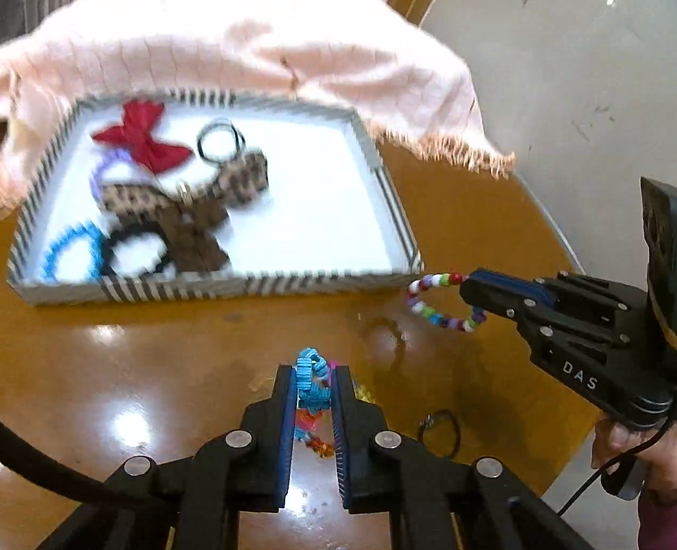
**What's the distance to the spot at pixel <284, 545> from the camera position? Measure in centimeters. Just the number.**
16.1

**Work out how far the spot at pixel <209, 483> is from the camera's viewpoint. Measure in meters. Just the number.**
0.056

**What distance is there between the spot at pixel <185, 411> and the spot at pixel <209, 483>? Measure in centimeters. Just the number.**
15.6

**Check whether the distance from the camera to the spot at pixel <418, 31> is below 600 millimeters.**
Yes.

